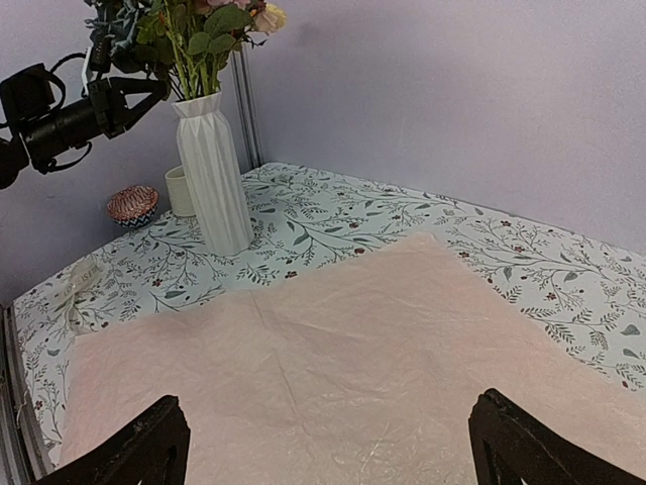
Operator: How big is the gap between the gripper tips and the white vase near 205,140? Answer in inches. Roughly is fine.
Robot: 16
